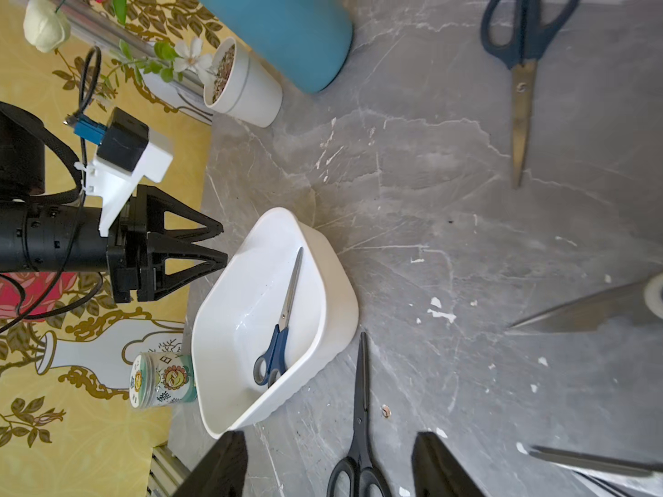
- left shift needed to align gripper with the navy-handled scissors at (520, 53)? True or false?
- False
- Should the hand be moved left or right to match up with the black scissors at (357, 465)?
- Right
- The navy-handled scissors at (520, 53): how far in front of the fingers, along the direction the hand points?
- ~218 millimetres
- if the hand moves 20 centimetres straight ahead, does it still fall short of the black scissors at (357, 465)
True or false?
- False
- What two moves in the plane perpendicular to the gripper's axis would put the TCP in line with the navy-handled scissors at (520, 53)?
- 148 millimetres to the right / 124 millimetres up
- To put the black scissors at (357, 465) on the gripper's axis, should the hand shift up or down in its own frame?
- Down
